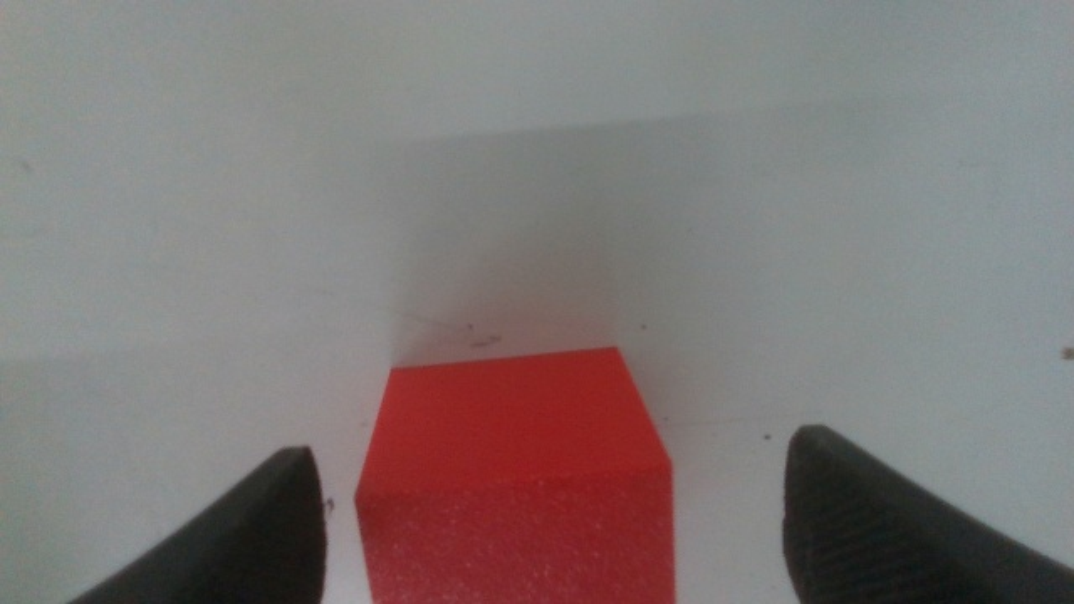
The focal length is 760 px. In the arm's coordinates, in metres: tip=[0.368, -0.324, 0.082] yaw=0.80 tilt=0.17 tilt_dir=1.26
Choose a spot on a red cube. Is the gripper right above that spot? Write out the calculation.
Red cube: at (516, 487)
Where the gripper would land: (560, 494)
Error right in the picture ≈ -0.006 m
Error up in the picture ≈ 0.002 m
Picture right, in the arm's axes = (cos(yaw), sin(yaw)) = (cos(0.80), sin(0.80)) = (0.697, 0.717)
Picture up, in the arm's axes = (-sin(yaw), cos(yaw)) = (-0.717, 0.697)
Move = error right × picture right + error up × picture up = -0.006 × (0.697, 0.717) + 0.002 × (-0.717, 0.697) = (-0.006, -0.003) m
Goal = tip + move = (0.368, -0.324) + (-0.006, -0.003) = (0.362, -0.327) m
Distance to move = √((-0.006)² + (-0.003)²) = 0.007 m
Lined up (within 0.02 m)? 0.007 < 0.02, so yes
